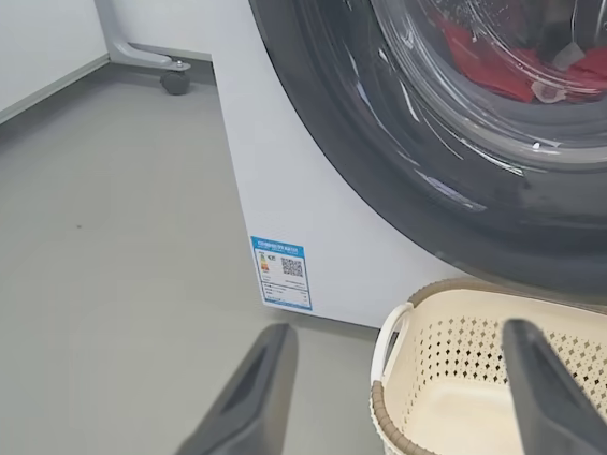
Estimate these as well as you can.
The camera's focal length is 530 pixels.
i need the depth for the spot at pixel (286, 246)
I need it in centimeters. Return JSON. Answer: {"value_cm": 60.9}
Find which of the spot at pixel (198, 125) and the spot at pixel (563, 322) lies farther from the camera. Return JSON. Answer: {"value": "spot at pixel (198, 125)"}
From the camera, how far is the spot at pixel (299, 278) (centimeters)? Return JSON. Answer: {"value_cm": 63.1}
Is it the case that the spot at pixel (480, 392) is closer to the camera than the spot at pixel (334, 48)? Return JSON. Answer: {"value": false}
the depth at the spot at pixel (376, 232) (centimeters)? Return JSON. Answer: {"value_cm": 54.7}
